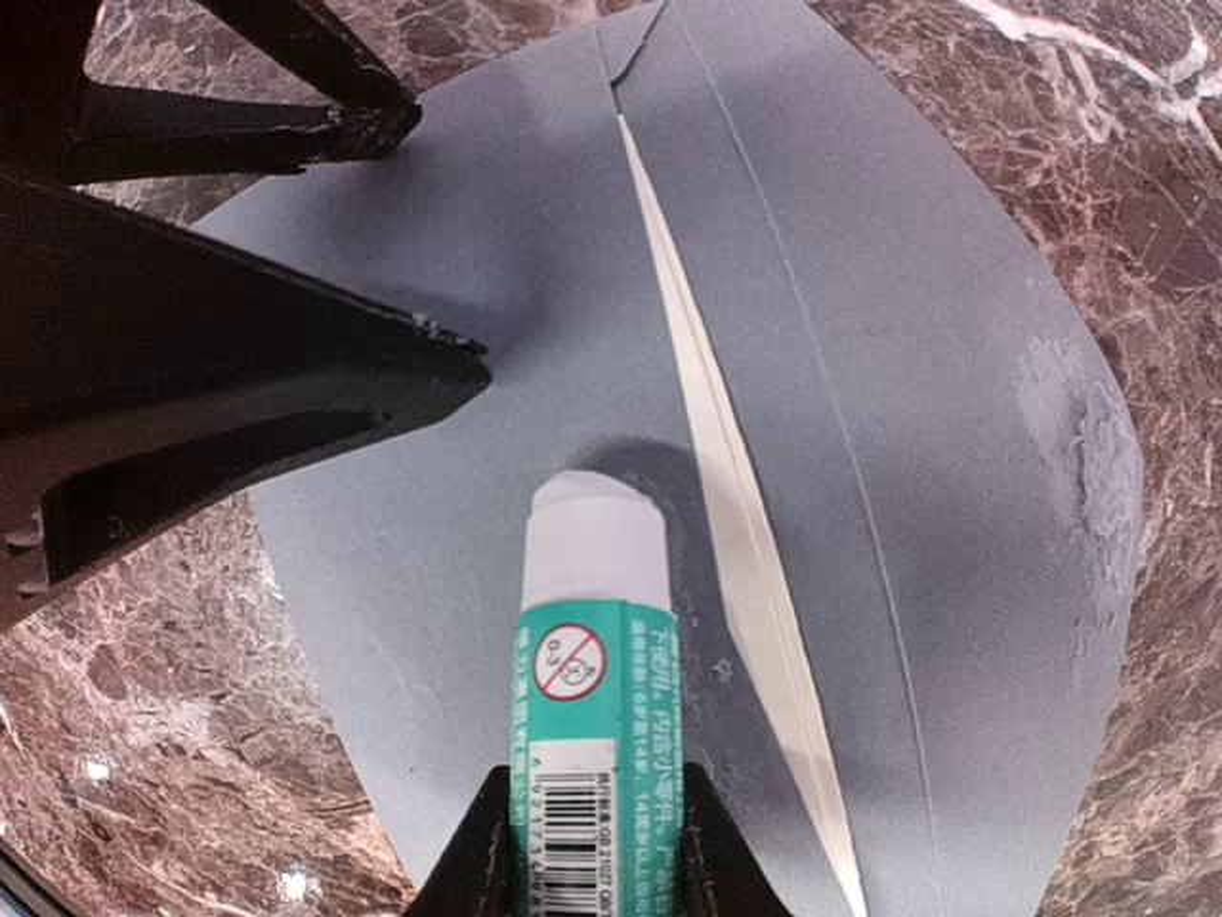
- Estimate, in the real 3D scene, the distance from the teal-and-white glue stick at (596, 801) to the white cap at (596, 533). Measure in inches.
- 1.4 in.
- Tell me if the white cap is wider than 0.34 in.
- Yes.
- How far is the white cap from where the picture was taken in inches?
- 3.4 in.
